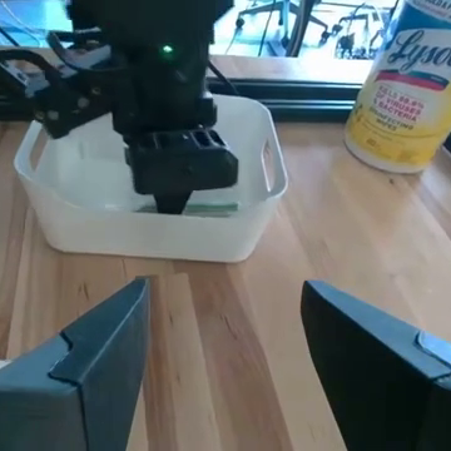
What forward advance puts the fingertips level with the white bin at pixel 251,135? 30.9cm
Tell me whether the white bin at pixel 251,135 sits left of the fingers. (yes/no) no
